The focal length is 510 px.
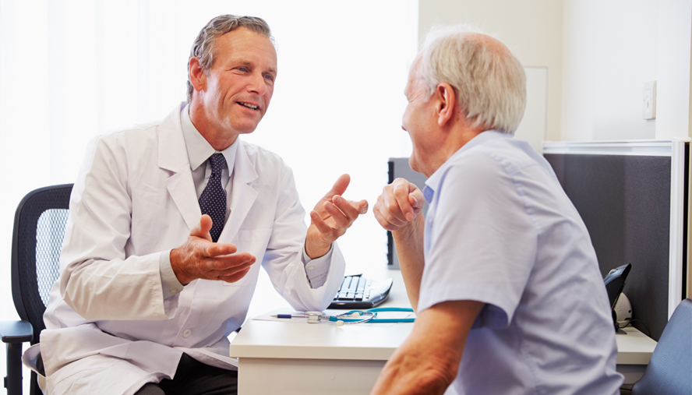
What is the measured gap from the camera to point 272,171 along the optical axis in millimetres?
1548

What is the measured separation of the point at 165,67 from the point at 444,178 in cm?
225

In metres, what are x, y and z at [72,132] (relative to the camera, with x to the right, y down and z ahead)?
(-1.37, -0.33, 2.58)

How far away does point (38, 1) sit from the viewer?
98.2 inches

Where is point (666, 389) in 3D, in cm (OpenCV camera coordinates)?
(59, 35, 94)

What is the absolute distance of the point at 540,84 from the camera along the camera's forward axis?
6.91 feet

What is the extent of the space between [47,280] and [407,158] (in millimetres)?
1347

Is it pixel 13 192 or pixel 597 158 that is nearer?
pixel 597 158

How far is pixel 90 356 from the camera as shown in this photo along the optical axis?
121 centimetres

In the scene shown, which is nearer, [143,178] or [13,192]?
[143,178]

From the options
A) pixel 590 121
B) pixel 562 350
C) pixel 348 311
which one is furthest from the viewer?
pixel 590 121

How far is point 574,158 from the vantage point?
1.74 metres

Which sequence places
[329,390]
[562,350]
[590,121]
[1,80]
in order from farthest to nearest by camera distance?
[1,80]
[590,121]
[329,390]
[562,350]

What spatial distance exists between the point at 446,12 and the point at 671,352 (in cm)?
158

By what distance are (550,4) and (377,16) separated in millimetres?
867

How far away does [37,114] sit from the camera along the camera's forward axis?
254cm

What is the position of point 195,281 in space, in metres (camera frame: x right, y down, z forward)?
(-0.39, 0.22, 1.32)

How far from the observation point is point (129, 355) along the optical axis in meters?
1.24

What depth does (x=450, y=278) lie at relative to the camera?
2.12 feet

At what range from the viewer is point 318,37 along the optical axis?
2639 mm

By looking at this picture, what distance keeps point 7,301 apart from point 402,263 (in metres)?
2.34

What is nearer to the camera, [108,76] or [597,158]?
[597,158]

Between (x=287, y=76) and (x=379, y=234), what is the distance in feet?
3.13
